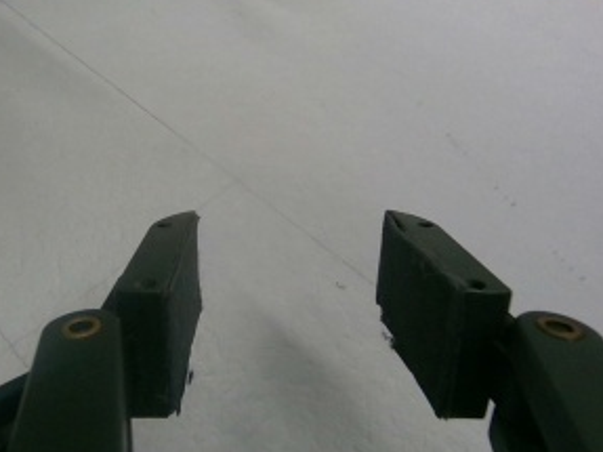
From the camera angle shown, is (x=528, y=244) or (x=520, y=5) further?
(x=520, y=5)

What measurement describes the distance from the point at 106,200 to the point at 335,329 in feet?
0.297

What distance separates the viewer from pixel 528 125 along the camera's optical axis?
22.3 centimetres

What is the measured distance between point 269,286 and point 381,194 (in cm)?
6.1

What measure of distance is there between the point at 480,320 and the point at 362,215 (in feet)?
0.334

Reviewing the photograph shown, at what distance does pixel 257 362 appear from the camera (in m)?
0.133

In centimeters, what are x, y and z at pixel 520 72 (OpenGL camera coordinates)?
(11.2, 8.0, -24.9)

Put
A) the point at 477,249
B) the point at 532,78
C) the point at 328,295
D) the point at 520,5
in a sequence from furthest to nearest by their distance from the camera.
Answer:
1. the point at 520,5
2. the point at 532,78
3. the point at 477,249
4. the point at 328,295

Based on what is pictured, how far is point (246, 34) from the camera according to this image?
0.760 ft

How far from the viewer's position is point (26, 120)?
17.2cm

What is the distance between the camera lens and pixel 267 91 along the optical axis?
207 mm

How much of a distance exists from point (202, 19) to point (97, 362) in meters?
0.218

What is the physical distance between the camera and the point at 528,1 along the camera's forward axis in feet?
0.987

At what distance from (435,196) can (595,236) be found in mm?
61

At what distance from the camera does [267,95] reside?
0.674 ft

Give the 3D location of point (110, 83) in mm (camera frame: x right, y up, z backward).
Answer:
(-85, 64, -194)

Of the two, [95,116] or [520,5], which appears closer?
[95,116]

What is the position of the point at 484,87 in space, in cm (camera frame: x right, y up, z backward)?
(8.9, 6.8, -23.5)

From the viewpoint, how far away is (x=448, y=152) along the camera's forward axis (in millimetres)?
202

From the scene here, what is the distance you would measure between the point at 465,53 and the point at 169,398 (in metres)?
0.240

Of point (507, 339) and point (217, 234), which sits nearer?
point (507, 339)

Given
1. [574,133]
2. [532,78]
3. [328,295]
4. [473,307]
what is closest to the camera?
[473,307]

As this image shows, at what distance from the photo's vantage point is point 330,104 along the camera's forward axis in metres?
0.208
